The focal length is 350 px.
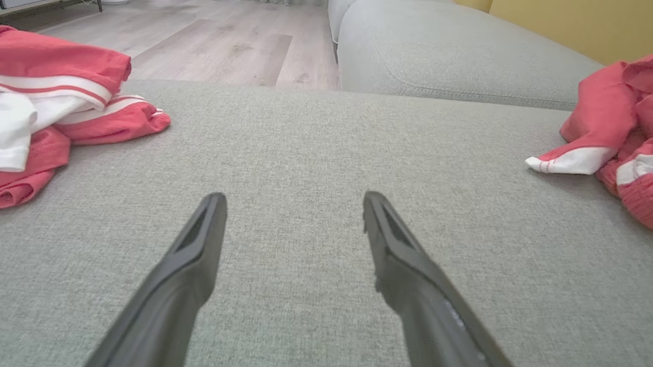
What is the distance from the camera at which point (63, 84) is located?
23.9cm

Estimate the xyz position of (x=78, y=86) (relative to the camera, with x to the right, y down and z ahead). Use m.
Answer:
(-0.189, -0.074, 0.241)

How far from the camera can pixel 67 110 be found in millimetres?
234

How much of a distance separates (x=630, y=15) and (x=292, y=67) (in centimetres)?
123.5

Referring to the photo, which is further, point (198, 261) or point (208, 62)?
point (208, 62)

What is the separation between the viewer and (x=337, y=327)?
0.162 metres

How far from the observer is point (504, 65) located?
2.172 feet

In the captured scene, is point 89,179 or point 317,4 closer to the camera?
point 89,179

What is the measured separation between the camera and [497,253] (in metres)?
0.207

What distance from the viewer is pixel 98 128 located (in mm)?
254

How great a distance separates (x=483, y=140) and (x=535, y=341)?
7.58 inches

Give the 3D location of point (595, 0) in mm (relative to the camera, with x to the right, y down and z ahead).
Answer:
(705, -481, 923)

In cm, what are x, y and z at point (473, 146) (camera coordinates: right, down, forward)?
(12.7, -3.3, 30.9)

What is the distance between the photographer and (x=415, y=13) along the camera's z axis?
1.047m

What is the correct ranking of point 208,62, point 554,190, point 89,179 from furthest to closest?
point 208,62 > point 554,190 > point 89,179

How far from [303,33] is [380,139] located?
2266 millimetres

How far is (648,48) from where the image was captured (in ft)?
2.491

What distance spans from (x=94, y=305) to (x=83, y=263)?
0.029 meters

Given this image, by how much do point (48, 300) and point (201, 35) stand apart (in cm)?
222.9

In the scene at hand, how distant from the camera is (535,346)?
0.548 ft

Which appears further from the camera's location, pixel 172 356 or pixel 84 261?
pixel 84 261

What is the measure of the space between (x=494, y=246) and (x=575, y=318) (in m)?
0.050

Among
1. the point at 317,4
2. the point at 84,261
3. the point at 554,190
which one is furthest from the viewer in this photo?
the point at 317,4
